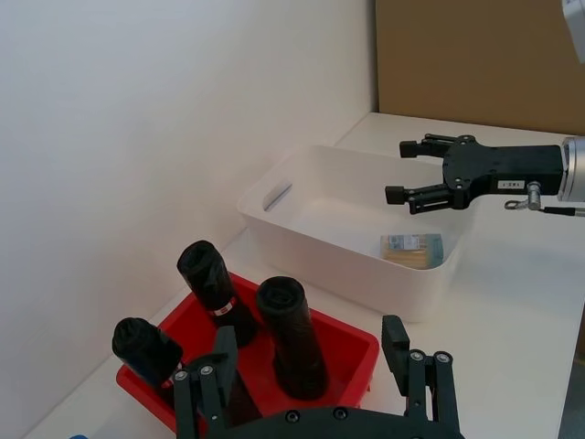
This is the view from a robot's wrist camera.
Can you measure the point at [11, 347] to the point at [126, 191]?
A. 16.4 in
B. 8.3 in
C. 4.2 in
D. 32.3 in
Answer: B. 8.3 in
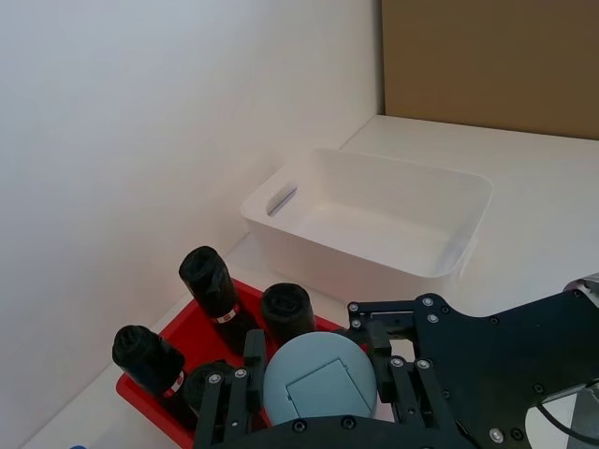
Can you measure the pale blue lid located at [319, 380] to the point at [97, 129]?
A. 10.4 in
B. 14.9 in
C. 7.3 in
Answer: B. 14.9 in
